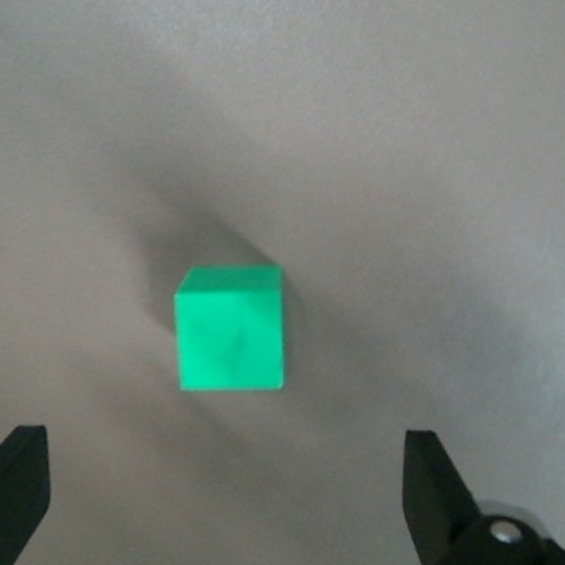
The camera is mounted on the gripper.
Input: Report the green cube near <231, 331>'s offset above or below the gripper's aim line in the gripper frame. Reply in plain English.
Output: The up/down move of the end effector in its own frame that lines it up with the green cube near <231, 331> is 33 millimeters up.
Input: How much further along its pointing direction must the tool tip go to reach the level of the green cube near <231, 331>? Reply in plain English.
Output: Moving straight along its axis, the tool tip reaches the level of the green cube near <231, 331> after 21 millimeters.
